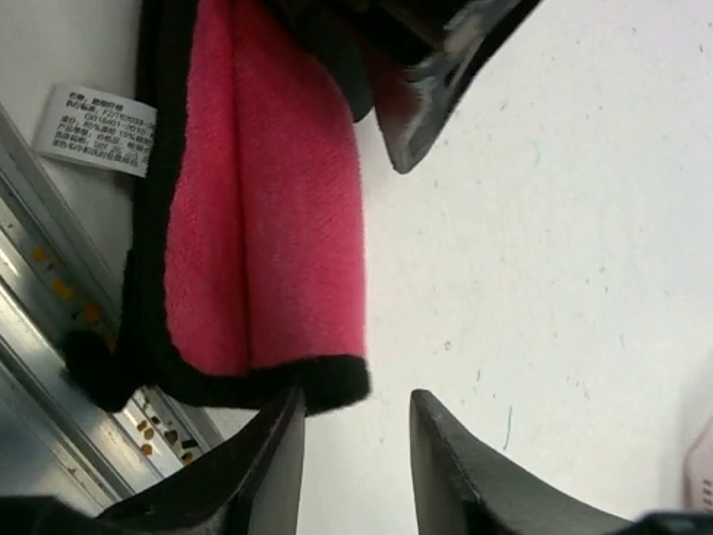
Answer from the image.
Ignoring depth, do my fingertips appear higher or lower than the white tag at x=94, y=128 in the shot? Lower.
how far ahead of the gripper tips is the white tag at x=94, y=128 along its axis Approx. 0.063 metres.
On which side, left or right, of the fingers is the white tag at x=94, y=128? Left.
